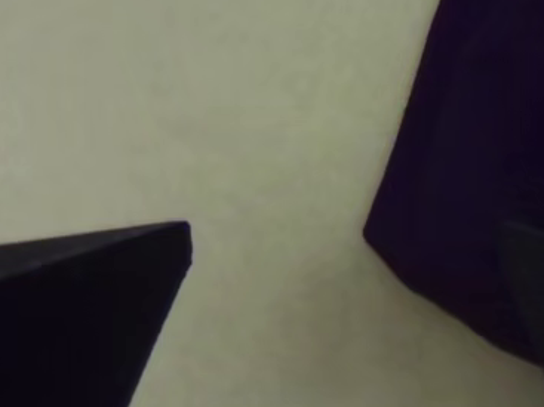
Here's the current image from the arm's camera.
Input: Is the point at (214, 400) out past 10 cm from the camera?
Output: Yep.
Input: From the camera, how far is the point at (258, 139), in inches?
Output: Around 6.8 in.
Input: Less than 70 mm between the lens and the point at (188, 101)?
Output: Nope.
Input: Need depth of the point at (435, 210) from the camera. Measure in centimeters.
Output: The depth is 15.9 cm.
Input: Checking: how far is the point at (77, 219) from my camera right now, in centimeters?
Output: About 19.0 cm from the camera.
